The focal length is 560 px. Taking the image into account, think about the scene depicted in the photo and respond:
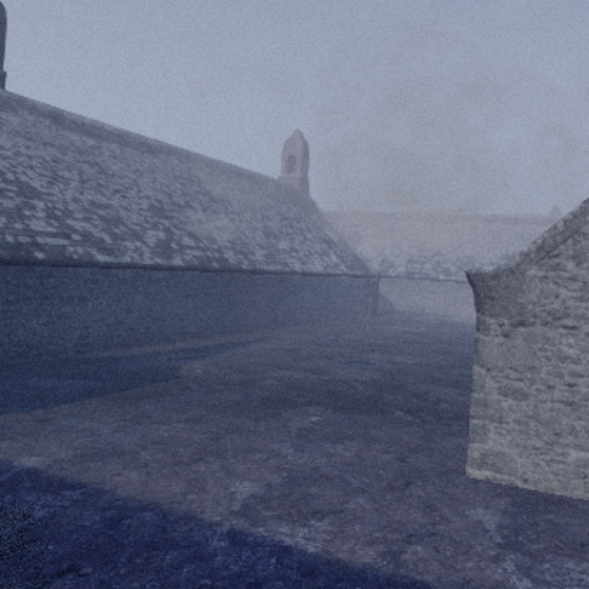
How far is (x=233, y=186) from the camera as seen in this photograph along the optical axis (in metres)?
31.9

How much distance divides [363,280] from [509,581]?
31783 mm

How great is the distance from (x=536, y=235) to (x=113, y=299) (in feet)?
124

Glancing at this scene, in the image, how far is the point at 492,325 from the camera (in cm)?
856

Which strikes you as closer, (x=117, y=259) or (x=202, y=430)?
(x=202, y=430)

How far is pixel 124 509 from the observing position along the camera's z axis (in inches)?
290

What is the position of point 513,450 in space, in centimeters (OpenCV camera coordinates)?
(343, 242, 848)

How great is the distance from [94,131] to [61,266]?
34.5 feet

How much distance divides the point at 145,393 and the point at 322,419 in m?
4.37

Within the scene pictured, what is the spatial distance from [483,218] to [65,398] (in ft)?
144

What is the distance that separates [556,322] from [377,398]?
6500 millimetres

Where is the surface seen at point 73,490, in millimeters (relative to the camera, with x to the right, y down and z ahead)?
(-2891, 2593, 7913)

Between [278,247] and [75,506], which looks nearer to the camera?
[75,506]

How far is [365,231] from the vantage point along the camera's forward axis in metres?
52.8

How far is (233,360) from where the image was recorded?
60.5 ft

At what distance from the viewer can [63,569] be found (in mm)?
6005

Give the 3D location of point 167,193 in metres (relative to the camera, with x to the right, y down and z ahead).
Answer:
(-5.54, -4.58, 25.37)

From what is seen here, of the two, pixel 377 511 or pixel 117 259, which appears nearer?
pixel 377 511

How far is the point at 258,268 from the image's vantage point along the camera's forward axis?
2591cm

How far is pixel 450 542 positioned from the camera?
6.67 meters

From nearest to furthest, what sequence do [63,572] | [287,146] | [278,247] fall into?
[63,572] < [278,247] < [287,146]

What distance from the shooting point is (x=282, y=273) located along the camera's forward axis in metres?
27.7

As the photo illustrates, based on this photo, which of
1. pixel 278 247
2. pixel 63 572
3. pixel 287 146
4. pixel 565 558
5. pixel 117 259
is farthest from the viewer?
pixel 287 146
